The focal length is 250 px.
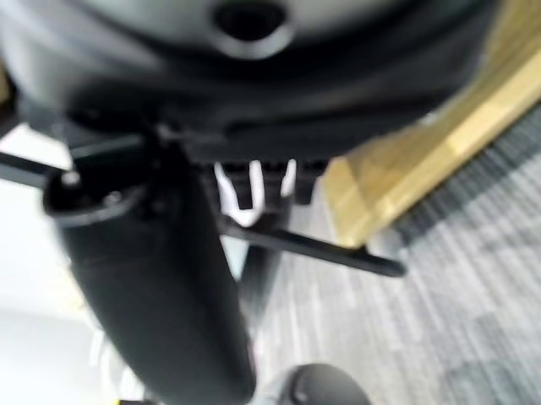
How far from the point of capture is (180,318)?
0.057 m

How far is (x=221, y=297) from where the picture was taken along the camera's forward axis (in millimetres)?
62

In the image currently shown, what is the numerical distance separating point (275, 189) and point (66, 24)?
146 millimetres

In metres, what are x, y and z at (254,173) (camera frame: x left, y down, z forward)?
(0.010, -0.025, 0.171)

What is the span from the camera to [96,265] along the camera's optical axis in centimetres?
4.8

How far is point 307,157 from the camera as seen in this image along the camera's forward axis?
0.064 m

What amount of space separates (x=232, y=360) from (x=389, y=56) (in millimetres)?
79

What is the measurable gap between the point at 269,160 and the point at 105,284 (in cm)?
4.5

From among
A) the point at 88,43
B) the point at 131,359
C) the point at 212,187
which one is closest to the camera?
the point at 88,43

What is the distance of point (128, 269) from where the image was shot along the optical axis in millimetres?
50

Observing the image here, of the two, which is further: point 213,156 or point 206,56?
point 213,156

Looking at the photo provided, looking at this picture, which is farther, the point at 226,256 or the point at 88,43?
the point at 226,256

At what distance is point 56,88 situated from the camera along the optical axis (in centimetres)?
4.4

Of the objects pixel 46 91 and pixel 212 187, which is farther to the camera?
pixel 212 187

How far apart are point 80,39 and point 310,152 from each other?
4.7cm

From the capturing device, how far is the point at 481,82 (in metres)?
0.267

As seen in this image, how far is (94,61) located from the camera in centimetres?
4.0

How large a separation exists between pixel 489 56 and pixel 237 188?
30.7 cm

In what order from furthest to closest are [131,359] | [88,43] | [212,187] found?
[212,187], [131,359], [88,43]

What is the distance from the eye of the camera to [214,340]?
63 millimetres

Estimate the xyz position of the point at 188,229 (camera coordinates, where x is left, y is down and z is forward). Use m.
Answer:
(0.017, 0.004, 0.053)

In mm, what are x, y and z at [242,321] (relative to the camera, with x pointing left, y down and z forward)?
(8, 33, 75)
